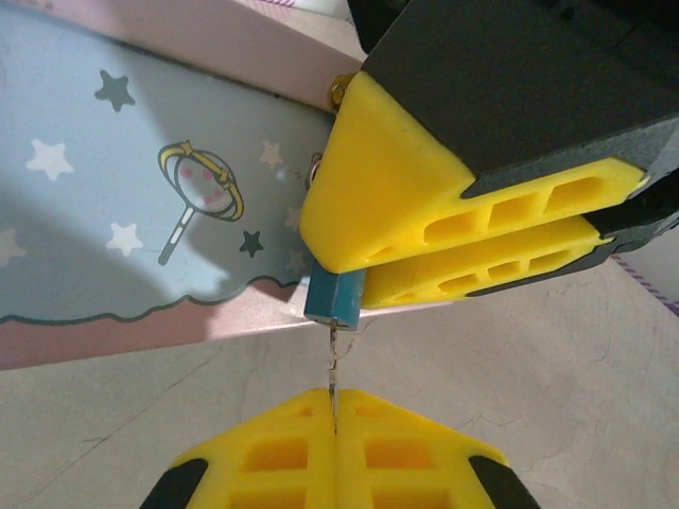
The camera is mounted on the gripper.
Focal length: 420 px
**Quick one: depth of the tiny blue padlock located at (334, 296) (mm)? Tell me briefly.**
Roughly 91 mm.

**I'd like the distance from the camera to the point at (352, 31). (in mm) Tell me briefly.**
Depth: 681 mm.

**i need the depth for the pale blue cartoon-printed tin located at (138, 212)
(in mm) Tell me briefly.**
Approximately 86 mm.

